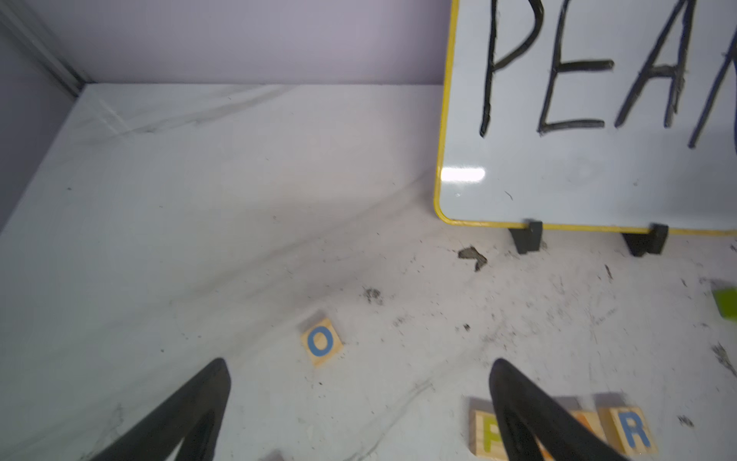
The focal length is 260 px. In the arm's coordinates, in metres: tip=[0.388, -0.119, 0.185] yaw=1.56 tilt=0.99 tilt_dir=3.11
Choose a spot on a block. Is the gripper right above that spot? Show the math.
Block: pixel (321, 341)
Spot straight below the gripper: (356, 382)
Error right in the picture ≈ -0.033 m
Error up in the picture ≈ 0.031 m
Picture right, in the arm's axes = (cos(yaw), sin(yaw)) = (cos(1.56), sin(1.56)) = (0.011, 1.000)
Picture up, in the arm's axes = (-sin(yaw), cos(yaw)) = (-1.000, 0.011)
Move = error right * picture right + error up * picture up = -0.033 * (0.011, 1.000) + 0.031 * (-1.000, 0.011) = (-0.031, -0.033) m
Goal = tip + move = (0.388, -0.119) + (-0.031, -0.033) = (0.357, -0.152) m
Length of the move = sqrt((-0.031)^2 + (-0.033)^2) = 0.045 m
Lined up (within 0.02 m)? 0.045 >= 0.02, so no
